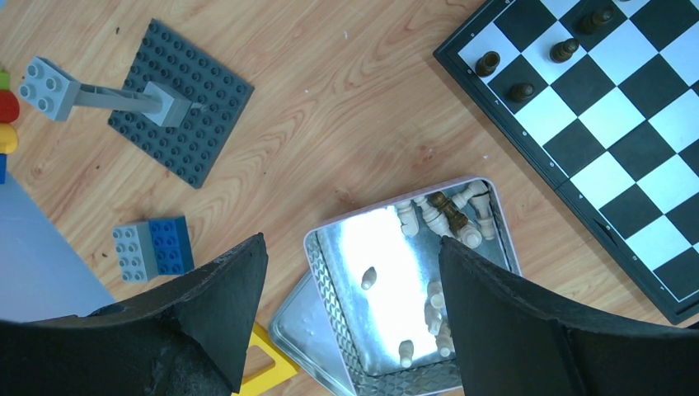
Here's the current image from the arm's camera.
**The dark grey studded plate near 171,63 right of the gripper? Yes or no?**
no

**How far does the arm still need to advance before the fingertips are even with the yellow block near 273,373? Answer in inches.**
approx. 0.8 inches

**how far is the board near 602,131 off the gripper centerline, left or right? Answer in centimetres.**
right by 20.4 centimetres

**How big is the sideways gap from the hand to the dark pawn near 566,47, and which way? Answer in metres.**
right by 0.163 metres

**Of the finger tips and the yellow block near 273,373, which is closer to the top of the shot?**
the finger tips

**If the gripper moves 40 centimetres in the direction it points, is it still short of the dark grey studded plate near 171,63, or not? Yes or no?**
no

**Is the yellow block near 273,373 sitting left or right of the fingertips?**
left

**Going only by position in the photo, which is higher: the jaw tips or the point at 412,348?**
the jaw tips

